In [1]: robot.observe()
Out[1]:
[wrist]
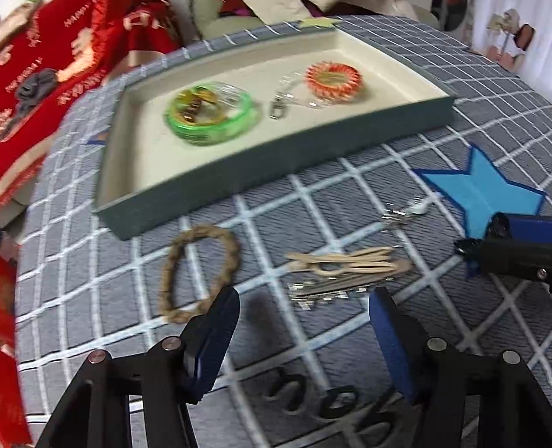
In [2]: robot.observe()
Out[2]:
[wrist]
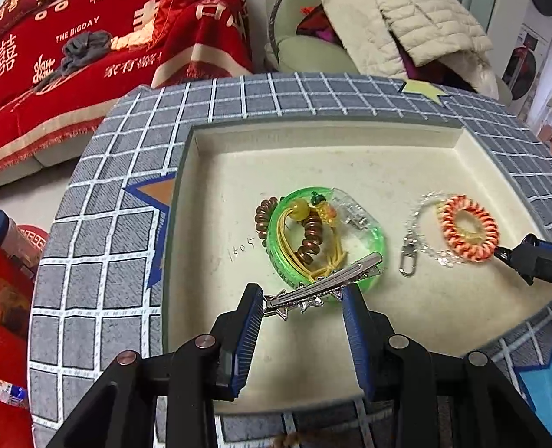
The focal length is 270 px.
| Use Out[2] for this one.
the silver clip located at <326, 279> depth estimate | 132 millimetres |
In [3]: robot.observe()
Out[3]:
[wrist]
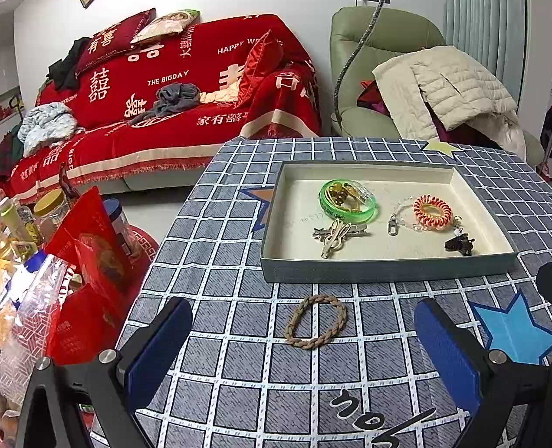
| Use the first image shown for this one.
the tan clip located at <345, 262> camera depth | 133 millimetres |
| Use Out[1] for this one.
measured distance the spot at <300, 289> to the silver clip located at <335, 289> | 18 millimetres |
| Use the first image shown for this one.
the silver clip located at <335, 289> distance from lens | 129 millimetres |
